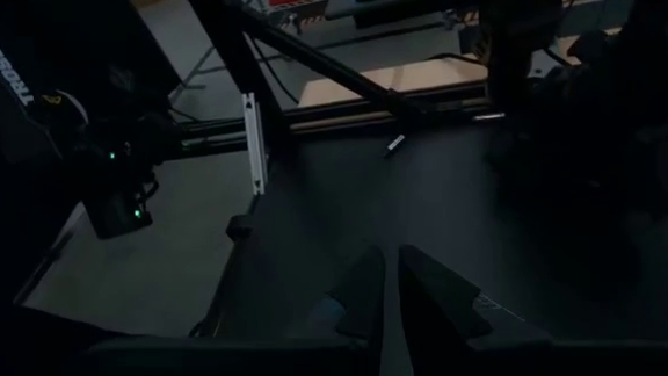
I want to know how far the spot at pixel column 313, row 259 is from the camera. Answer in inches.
About 18.0 inches.

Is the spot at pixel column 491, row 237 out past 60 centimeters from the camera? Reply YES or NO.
NO.

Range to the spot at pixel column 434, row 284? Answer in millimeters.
About 78 millimeters.

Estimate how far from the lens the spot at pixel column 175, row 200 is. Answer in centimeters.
About 205.4 centimeters.

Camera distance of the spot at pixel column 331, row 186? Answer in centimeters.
About 53.2 centimeters.

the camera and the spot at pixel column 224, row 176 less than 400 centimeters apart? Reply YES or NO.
YES.

